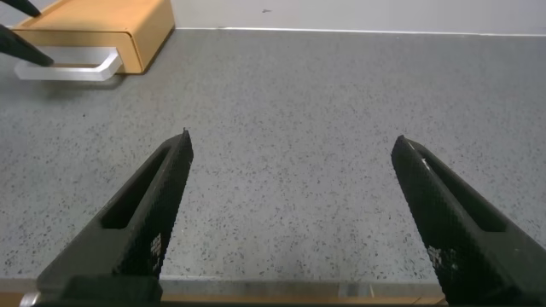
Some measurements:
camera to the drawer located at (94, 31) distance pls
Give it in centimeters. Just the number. 43.9
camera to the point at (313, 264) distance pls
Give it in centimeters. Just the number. 24.9
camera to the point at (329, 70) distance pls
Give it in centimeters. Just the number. 49.1
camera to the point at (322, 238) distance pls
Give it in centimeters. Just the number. 26.8
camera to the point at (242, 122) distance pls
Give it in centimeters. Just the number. 39.0
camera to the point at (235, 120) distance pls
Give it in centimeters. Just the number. 39.3
